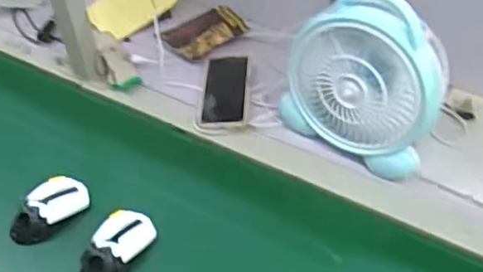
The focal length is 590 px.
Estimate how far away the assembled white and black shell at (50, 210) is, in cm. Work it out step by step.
Opposite edges: (11, 238), (82, 182)
Real span ≈ 13.0 cm
Span in pixels = √((82 − 11)² + (238 − 182)²) = 90 px
Distance = focal length × real span ÷ span in pixels = 590 × 13.0 ÷ 90 = 85.2 cm
